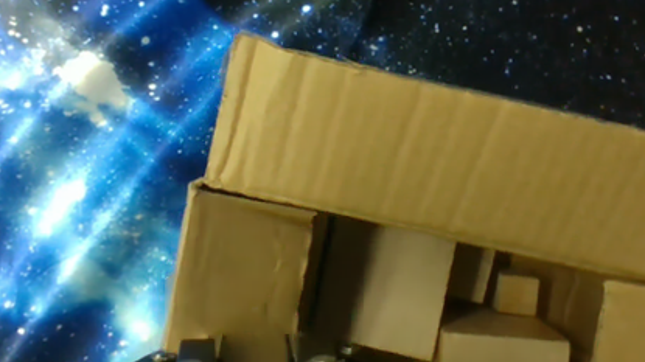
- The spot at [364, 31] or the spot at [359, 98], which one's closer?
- The spot at [359, 98], by the look of it.
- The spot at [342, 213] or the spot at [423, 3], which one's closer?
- The spot at [342, 213], by the look of it.
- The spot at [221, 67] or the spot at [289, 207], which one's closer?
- The spot at [289, 207], by the look of it.
